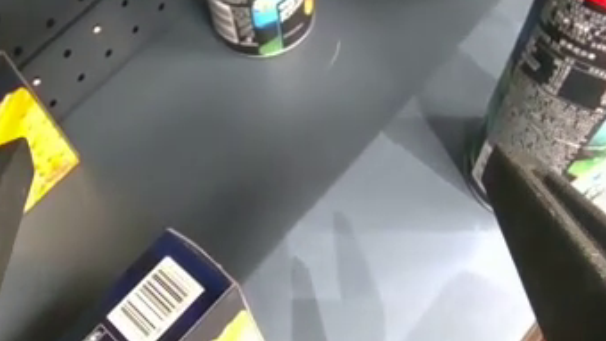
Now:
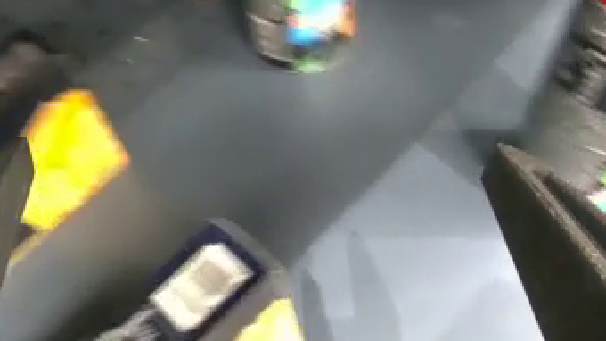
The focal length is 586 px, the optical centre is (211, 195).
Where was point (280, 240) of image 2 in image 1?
[244, 238]
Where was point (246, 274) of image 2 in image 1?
[200, 291]
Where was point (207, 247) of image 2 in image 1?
[159, 264]
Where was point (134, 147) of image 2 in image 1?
[82, 147]
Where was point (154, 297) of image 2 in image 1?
[107, 318]
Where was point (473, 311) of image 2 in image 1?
[442, 307]
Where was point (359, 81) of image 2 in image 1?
[321, 68]
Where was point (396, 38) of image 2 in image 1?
[359, 22]
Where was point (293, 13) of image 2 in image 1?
out of view
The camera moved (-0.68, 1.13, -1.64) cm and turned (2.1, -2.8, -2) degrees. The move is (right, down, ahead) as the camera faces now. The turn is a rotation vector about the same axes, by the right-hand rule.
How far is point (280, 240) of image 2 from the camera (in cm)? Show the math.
Same point in image 1: (244, 238)
Lens distortion: small
Corrected for the turn = (244, 238) rotated by (-2.1, 2.8, 2) degrees = (271, 262)
Parallax in y = 262 - 240 = 22 px
Pixels from centre = 262 - 195 = 67 px
Depth = (focal length * move down - pixels from centre * move ahead) / parallax = (586 * 1.13 - 67 * (-1.64)) / 22 = (662.18 - (-109.88)) / 22 = 772.06 / 22 = 35.1 cm
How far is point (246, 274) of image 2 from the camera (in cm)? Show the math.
Same point in image 1: (200, 291)
Lens distortion: small
Corrected for the turn = (200, 291) rotated by (-2.1, 2.8, 2) degrees = (225, 313)
Parallax in y = 313 - 274 = 39 px
Pixels from centre = 313 - 195 = 118 px
Depth = (focal length * move down - pixels from centre * move ahead) / parallax = (586 * 1.13 - 118 * (-1.64)) / 39 = (662.18 - (-193.52)) / 39 = 855.7 / 39 = 21.9 cm
